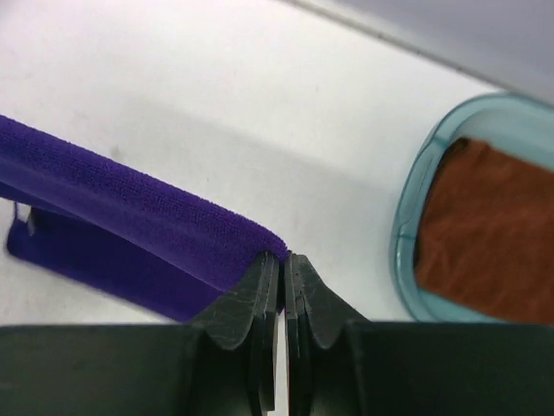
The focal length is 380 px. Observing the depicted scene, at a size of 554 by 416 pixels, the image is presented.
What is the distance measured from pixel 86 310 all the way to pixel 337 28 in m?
0.434

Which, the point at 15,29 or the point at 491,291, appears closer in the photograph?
the point at 491,291

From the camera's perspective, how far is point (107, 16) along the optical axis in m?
0.466

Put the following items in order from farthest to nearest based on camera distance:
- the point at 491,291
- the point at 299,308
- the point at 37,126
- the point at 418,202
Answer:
the point at 37,126 > the point at 491,291 > the point at 418,202 > the point at 299,308

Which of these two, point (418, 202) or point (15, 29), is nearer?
point (418, 202)

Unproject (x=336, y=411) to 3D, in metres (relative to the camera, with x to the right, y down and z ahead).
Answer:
(0.007, 0.024, 0.044)

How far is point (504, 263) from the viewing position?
1.323 feet

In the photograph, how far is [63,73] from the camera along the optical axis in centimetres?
45.1

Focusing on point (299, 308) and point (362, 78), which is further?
point (362, 78)

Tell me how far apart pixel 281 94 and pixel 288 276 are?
368mm

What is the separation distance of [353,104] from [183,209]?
0.357 metres

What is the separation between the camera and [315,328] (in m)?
0.073

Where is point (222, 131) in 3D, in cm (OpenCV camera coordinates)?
(-6.3, -8.8, 44.1)

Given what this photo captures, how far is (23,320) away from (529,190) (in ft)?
1.841

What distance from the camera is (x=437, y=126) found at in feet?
1.194

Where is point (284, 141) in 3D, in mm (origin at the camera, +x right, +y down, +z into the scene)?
(9, -76, 440)

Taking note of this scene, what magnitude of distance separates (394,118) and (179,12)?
292mm

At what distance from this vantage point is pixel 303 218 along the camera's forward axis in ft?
1.388

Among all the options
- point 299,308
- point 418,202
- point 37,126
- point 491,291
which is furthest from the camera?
point 37,126

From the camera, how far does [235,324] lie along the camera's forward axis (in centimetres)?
7.7

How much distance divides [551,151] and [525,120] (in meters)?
0.058

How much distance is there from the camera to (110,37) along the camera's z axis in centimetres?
46.1

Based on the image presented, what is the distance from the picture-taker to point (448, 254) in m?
0.399
